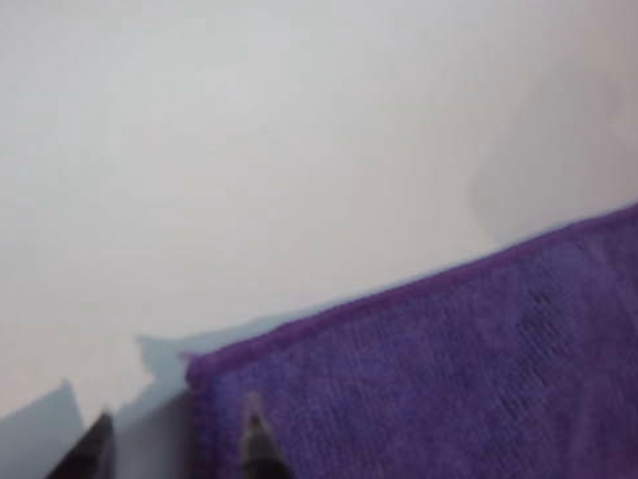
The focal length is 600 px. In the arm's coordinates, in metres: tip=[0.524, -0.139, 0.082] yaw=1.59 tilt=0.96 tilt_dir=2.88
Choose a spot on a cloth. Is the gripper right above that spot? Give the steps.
Cloth: pixel (479, 387)
Spot straight below the gripper: (134, 440)
Offset right in the image ≈ 0.092 m
Offset up in the image ≈ 0.016 m
Image right, in the arm's axes = (cos(yaw), sin(yaw)) = (cos(1.59), sin(1.59)) = (-0.019, 1.000)
Image up, in the arm's axes = (-sin(yaw), cos(yaw)) = (-1.000, -0.019)
Move = offset right · image right + offset up · image up = 0.092 · (-0.019, 1.000) + 0.016 · (-1.000, -0.019) = (-0.018, 0.092) m
New position = tip + move = (0.524, -0.139) + (-0.018, 0.092) = (0.506, -0.047) m
Distance to move = √((-0.018)² + 0.092²) = 0.094 m
Lined up (within 0.02 m)? 0.094 ≥ 0.02, so no
